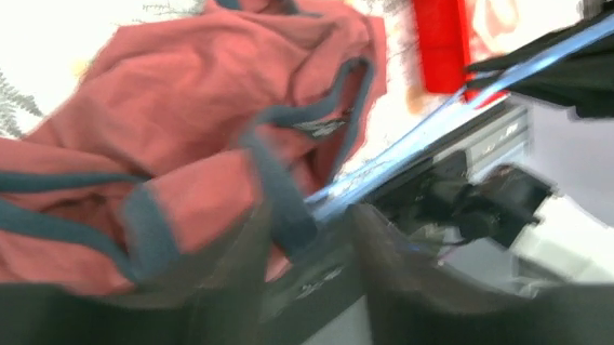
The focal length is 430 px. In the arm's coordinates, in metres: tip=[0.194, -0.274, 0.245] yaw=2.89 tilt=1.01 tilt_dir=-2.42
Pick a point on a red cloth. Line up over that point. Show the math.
Red cloth: at (162, 107)
Spot straight below the gripper: (143, 168)
Gap right in the picture ≈ 0.017 m
Gap up in the picture ≈ 0.039 m
Picture right, in the arm's axes = (cos(yaw), sin(yaw)) = (cos(2.89), sin(2.89)) = (-0.969, 0.249)
Picture up, in the arm's axes = (-sin(yaw), cos(yaw)) = (-0.249, -0.969)
Move = gap right × picture right + gap up × picture up = 0.017 × (-0.969, 0.249) + 0.039 × (-0.249, -0.969) = (-0.026, -0.034) m
New position = tip + move = (0.194, -0.274) + (-0.026, -0.034) = (0.168, -0.308) m
Length of the move = √((-0.026)² + (-0.034)²) = 0.043 m
Lined up to begin with (within 0.02 m)? 0.043 ≥ 0.02, so no
